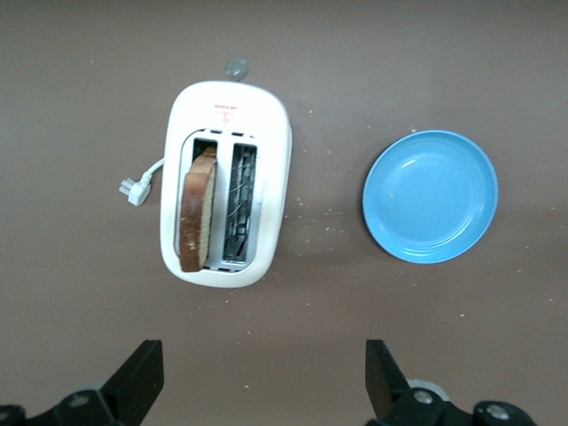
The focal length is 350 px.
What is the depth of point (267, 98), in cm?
35.1
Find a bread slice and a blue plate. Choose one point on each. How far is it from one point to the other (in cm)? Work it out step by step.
Bread slice: pixel (200, 179), depth: about 29.9 cm
Blue plate: pixel (430, 193), depth: about 51.9 cm
Gap in the image plane: about 29.3 cm
Depth gap = 51.9 - 29.9 = 22.0 cm
Distance = sqrt(gap in the image plane^2 + depth gap^2) = sqrt(29.3^2 + 22.0^2) = 36.6 cm
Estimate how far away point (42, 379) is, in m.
0.57
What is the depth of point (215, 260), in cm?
37.6
